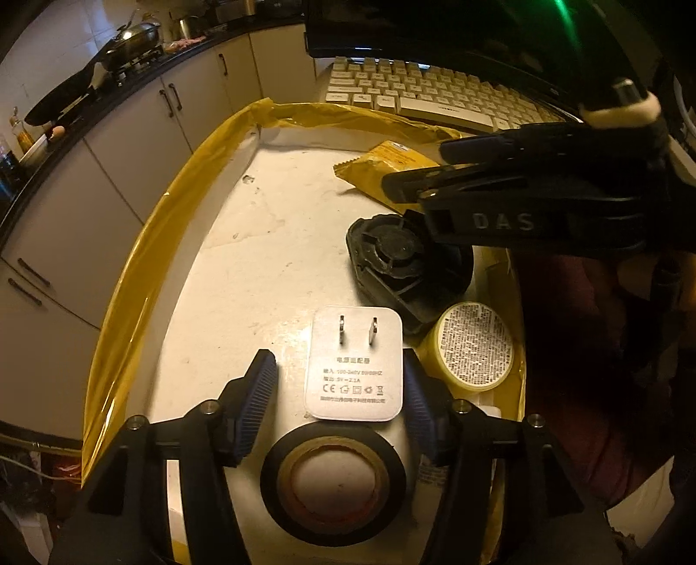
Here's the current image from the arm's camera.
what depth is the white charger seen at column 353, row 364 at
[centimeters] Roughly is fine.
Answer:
10 cm
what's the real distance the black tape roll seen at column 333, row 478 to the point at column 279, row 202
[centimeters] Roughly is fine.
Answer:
17 cm
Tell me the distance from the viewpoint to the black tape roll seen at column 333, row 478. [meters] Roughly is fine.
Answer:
0.10 m
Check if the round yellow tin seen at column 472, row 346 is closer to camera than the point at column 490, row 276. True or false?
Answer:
true
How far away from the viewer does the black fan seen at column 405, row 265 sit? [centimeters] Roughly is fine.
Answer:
12 cm
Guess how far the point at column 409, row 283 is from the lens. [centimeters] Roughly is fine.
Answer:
12 cm
